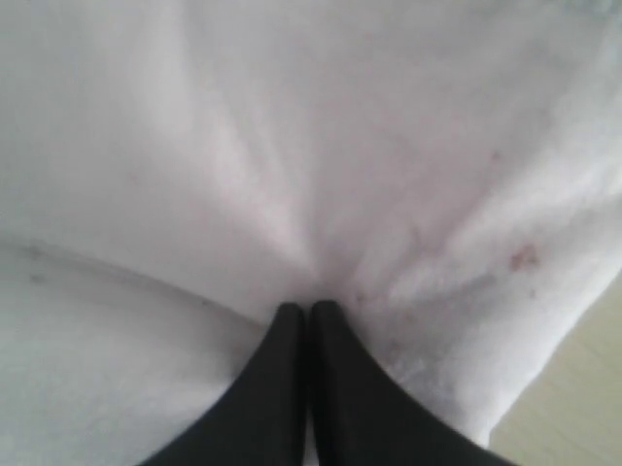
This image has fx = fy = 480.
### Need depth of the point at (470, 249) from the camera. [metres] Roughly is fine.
0.11

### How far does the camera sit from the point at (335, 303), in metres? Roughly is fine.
0.11

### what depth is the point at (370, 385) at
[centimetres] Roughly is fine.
8

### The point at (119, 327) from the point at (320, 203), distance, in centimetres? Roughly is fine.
6

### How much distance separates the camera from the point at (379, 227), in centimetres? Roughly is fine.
11

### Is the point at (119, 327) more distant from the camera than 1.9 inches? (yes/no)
Yes.

